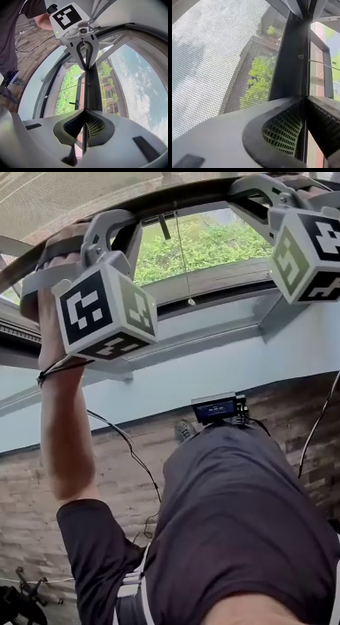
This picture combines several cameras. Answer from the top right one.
[request] How far into the scene is the point at [281, 4], counting from the camera?
Options: 37.5 cm | 8.0 cm | 17.4 cm | 3.7 cm
[reply] 37.5 cm
[request] What's the depth of the point at [336, 16] in this frame?
Options: 70.2 cm | 16.2 cm | 33.8 cm
[reply] 33.8 cm
[request] From this vantage point, how far off is the point at [336, 18]?
Options: 10.3 cm | 15.4 cm | 23.2 cm | 34.9 cm
[reply] 34.9 cm
[request] What is the distance between the camera and the point at [312, 18]?
Options: 12.0 cm | 6.6 cm | 21.8 cm
[reply] 12.0 cm
[request] What depth does the camera see the point at [334, 14] at?
Options: 60.7 cm | 18.9 cm | 33.8 cm
[reply] 33.8 cm
[request] Need depth of the point at [330, 12] from the camera.
Options: 9.1 cm | 17.6 cm | 33.9 cm | 4.7 cm
[reply] 33.9 cm
[request] Compute the norm of the vector from the point at [336, 18] to the point at [330, 12].
Options: 1.5 cm | 5.3 cm | 3.5 cm | 2.3 cm
[reply] 5.3 cm
